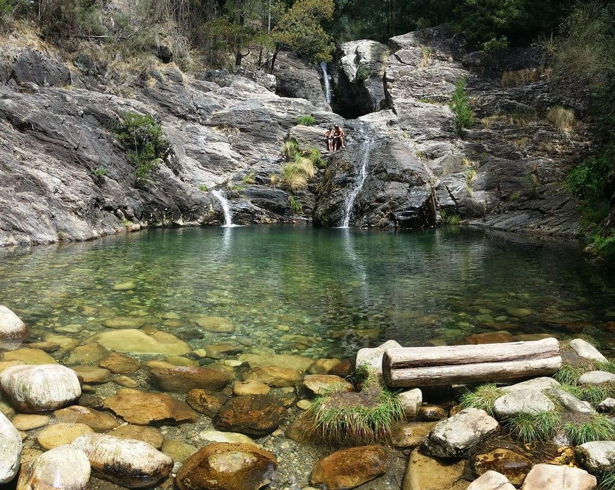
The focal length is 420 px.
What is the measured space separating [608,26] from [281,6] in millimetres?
21002

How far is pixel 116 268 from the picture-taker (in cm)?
803

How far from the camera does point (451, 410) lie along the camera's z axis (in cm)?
306

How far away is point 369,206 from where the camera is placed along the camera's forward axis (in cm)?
1848

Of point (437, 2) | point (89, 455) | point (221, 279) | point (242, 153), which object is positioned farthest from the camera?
point (437, 2)

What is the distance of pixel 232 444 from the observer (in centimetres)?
267

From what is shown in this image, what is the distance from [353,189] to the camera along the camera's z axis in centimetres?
1953

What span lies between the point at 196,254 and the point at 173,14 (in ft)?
76.2

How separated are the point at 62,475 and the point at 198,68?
27.6 m

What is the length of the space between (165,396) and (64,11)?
24.1 m

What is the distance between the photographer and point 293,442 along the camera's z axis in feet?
9.30

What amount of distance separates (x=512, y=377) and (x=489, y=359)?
0.23 meters

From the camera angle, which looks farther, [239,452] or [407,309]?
[407,309]

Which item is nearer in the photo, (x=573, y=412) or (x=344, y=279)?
(x=573, y=412)

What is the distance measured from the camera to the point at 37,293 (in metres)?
6.06

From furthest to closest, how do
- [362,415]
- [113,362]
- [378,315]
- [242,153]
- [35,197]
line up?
[242,153], [35,197], [378,315], [113,362], [362,415]

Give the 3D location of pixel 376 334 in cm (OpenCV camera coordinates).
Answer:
(79, 103, 480)

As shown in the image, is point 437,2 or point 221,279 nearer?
point 221,279

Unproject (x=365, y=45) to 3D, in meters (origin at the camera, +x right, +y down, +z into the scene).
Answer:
(4.30, -14.78, 31.05)

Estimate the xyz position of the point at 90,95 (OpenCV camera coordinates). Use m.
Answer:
(-9.11, -6.25, 17.53)

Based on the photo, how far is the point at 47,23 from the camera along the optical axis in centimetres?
2017

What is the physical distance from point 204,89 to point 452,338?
24.0 m

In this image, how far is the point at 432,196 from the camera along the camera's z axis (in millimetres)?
18734
